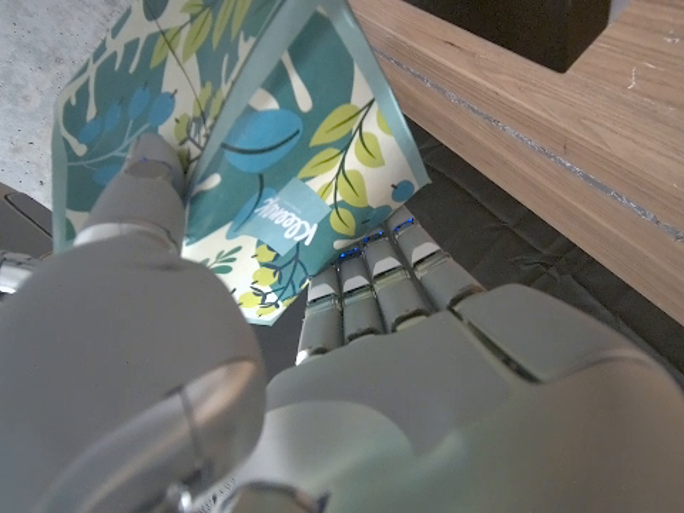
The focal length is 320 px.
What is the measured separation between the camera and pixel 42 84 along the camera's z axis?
696 mm

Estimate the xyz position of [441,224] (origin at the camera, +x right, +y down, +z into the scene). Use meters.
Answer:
(0.232, -0.068, 0.738)

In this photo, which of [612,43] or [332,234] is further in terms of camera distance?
[612,43]

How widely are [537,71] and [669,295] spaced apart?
372 mm

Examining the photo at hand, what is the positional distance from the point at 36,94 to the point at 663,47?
1000 mm

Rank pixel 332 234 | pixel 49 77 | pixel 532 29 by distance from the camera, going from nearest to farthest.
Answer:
pixel 332 234, pixel 532 29, pixel 49 77

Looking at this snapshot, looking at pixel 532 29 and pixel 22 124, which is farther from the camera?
pixel 22 124

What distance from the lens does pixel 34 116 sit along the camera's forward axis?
2.369ft

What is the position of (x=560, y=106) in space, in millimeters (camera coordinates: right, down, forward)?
(215, -135, 309)

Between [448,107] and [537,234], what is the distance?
11.34 inches

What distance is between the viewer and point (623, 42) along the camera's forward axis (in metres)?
0.21

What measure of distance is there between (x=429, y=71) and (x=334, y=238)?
1.632 feet

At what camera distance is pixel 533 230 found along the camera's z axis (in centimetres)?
62.3

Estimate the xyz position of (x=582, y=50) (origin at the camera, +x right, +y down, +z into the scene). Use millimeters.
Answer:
(102, -80, 134)

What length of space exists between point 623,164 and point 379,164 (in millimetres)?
328

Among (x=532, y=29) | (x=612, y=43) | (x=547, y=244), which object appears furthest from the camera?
(x=547, y=244)

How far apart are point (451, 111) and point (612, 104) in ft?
1.13

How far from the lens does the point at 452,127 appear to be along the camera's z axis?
629mm

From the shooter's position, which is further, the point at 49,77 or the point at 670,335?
the point at 49,77

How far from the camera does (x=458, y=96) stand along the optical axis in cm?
49.0

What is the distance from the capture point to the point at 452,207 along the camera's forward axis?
28.87 inches

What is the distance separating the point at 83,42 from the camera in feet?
2.26

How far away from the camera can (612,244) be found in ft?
1.48
